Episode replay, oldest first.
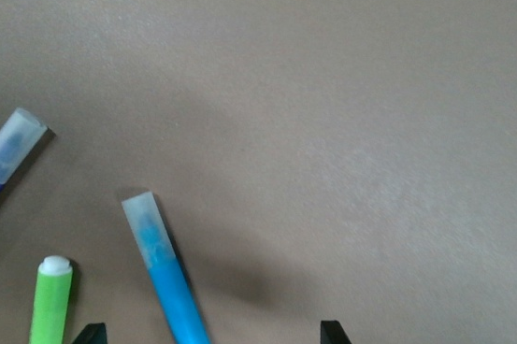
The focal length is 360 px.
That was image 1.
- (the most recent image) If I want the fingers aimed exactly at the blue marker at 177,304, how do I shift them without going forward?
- 0.7 inches to the left and 0.3 inches up to line up with the blue marker at 177,304.
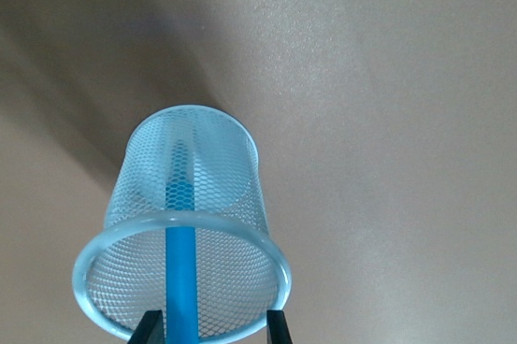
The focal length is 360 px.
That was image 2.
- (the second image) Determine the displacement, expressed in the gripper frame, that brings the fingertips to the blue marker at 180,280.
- 0.6 inches to the left, 0.9 inches up and 0.1 inches forward from the fingertips.
